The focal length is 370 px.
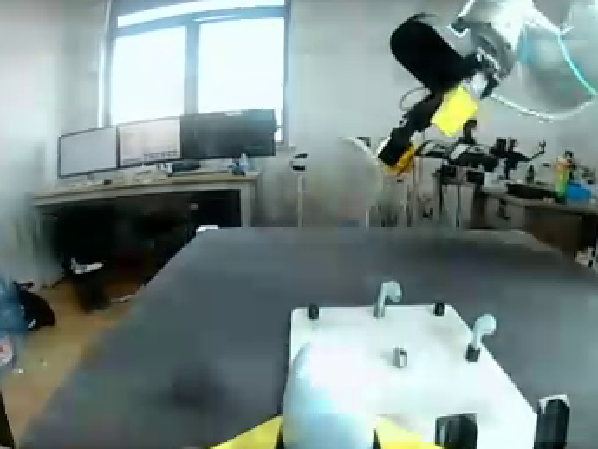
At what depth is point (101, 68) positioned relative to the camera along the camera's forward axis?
2.559 meters

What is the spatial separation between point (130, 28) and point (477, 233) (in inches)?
124.56

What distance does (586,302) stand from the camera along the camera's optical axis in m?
0.342

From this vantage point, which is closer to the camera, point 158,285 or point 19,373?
point 158,285

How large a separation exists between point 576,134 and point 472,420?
11.172 ft

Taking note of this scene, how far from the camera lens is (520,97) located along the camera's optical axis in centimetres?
243.8

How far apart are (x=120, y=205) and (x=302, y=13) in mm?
1995

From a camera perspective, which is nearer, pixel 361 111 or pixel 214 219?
pixel 214 219

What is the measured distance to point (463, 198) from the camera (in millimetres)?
1978

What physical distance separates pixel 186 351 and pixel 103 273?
2090 millimetres

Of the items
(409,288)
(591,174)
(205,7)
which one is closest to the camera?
(409,288)

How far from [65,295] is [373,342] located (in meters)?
2.689

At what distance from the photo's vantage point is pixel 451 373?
22.8 centimetres

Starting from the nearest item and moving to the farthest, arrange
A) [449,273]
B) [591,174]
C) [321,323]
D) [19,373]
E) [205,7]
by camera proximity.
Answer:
[321,323] → [449,273] → [19,373] → [591,174] → [205,7]

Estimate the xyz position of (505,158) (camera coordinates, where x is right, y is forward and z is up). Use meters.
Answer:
(1.033, 1.632, 0.373)

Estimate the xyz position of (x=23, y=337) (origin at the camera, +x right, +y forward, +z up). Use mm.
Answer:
(-1549, 1527, -538)

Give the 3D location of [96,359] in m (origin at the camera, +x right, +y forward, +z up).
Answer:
(-0.176, 0.262, -0.107)

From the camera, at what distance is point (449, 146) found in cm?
178.9

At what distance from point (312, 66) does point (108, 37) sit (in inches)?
70.23

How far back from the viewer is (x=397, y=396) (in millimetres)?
208

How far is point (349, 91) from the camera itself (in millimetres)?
2648

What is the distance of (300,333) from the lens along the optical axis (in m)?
0.293

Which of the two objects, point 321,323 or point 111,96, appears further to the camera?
point 111,96
